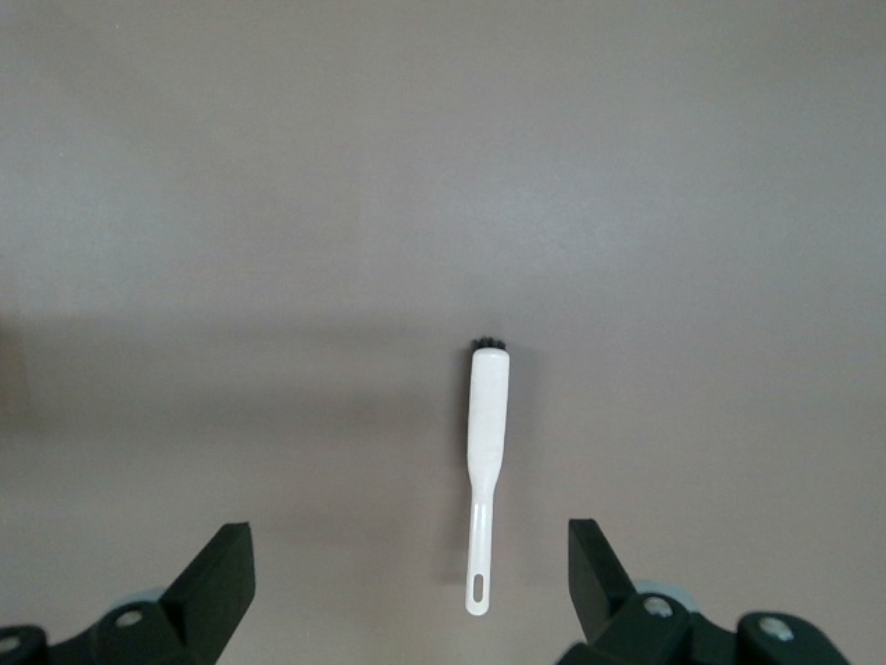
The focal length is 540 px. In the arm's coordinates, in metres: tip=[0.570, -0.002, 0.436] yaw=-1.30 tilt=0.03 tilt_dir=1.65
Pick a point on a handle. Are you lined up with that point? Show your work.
Handle: at (481, 509)
Spot straight below the gripper: (442, 345)
Gap right in the picture ~ 0.040 m
Gap up in the picture ~ -0.168 m
Picture right, in the arm's axes = (cos(yaw), sin(yaw)) = (cos(-1.30), sin(-1.30)) = (0.267, -0.964)
Picture up, in the arm's axes = (-sin(yaw), cos(yaw)) = (0.964, 0.267)
Move = gap right * picture right + gap up * picture up = 0.040 * (0.267, -0.964) + (-0.168) * (0.964, 0.267) = (-0.151, -0.083) m
Target = tip + move = (0.570, -0.002) + (-0.151, -0.083) = (0.419, -0.085) m
Length of the move = sqrt((-0.151)**2 + (-0.083)**2) = 0.172 m
Lined up (within 0.02 m)? 0.172 >= 0.02, so no
